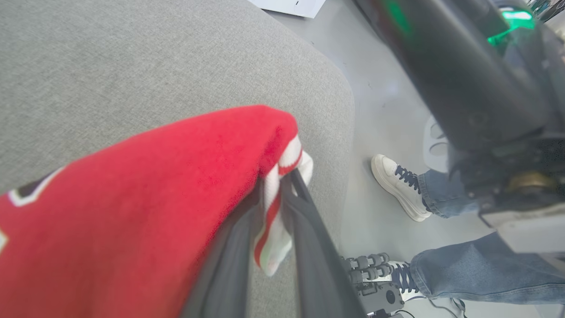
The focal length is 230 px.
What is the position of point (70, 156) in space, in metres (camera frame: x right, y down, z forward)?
(-0.139, -0.001, 0.143)

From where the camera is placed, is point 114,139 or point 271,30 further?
point 271,30

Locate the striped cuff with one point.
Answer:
(275,231)

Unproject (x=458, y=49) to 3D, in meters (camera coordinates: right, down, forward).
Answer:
(0.054, -0.033, 0.066)

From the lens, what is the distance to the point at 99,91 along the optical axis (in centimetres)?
17.2

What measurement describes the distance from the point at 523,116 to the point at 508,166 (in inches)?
0.89

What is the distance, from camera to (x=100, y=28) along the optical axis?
0.200 m

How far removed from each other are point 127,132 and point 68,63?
7.9 cm

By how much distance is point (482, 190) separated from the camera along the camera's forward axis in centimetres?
9.0

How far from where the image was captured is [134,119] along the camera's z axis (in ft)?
0.575

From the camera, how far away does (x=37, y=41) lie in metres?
0.167

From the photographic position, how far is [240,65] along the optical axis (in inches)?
10.63

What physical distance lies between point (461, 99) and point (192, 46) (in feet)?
0.842

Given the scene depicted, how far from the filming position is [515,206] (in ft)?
0.260

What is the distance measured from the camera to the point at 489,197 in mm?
88

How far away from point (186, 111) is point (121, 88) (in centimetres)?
5.3

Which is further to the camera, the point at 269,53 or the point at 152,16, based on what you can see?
the point at 269,53

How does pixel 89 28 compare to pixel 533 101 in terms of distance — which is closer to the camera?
pixel 533 101
